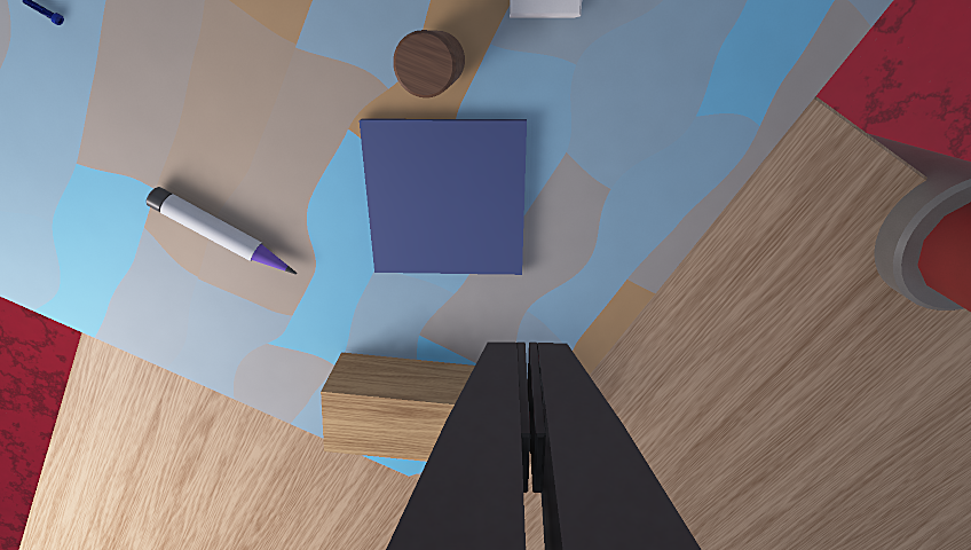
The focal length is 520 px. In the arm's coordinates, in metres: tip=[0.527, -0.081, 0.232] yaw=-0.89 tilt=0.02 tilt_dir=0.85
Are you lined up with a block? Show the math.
Block: pixel (388, 405)
Where the gripper would land: (515, 164)
Offset right in the picture ~ -0.083 m
Offset up in the picture ~ -0.153 m
Picture right, in the arm's axes = (cos(yaw), sin(yaw)) = (cos(-0.89), sin(-0.89)) = (0.629, -0.777)
Picture up, in the arm's axes = (-sin(yaw), cos(yaw)) = (0.777, 0.629)
Move = offset right * picture right + offset up * picture up = -0.083 * (0.629, -0.777) + (-0.153) * (0.777, 0.629) = (-0.171, -0.032) m
Target = tip + move = (0.527, -0.081) + (-0.171, -0.032) = (0.356, -0.113) m
Length of the move = sqrt((-0.171)**2 + (-0.032)**2) = 0.174 m
Lined up (within 0.02 m)? 0.174 >= 0.02, so no
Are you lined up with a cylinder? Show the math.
Cylinder: pixel (428, 62)
Where the gripper would land: (515, 164)
Offset right in the picture ~ -0.043 m
Offset up in the picture ~ 0.062 m
Picture right, in the arm's axes = (cos(yaw), sin(yaw)) = (cos(-0.89), sin(-0.89)) = (0.629, -0.777)
Picture up, in the arm's axes = (-sin(yaw), cos(yaw)) = (0.777, 0.629)
Move = offset right * picture right + offset up * picture up = -0.043 * (0.629, -0.777) + 0.062 * (0.777, 0.629) = (0.021, 0.072) m
Target = tip + move = (0.527, -0.081) + (0.021, 0.072) = (0.548, -0.009) m
Length of the move = sqrt(0.021**2 + 0.072**2) = 0.075 m
Lined up (within 0.02 m)? 0.075 >= 0.02, so no
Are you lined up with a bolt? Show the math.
Bolt: pixel (45, 12)
Where the gripper would land: (515, 164)
Offset right in the picture ~ -0.267 m
Offset up in the picture ~ 0.086 m
Picture right, in the arm's axes = (cos(yaw), sin(yaw)) = (cos(-0.89), sin(-0.89)) = (0.629, -0.777)
Picture up, in the arm's axes = (-sin(yaw), cos(yaw)) = (0.777, 0.629)
Move = offset right * picture right + offset up * picture up = -0.267 * (0.629, -0.777) + 0.086 * (0.777, 0.629) = (-0.101, 0.262) m
Target = tip + move = (0.527, -0.081) + (-0.101, 0.262) = (0.426, 0.181) m
Length of the move = sqrt((-0.101)**2 + 0.262**2) = 0.281 m
Lined up (within 0.02 m)? 0.281 >= 0.02, so no
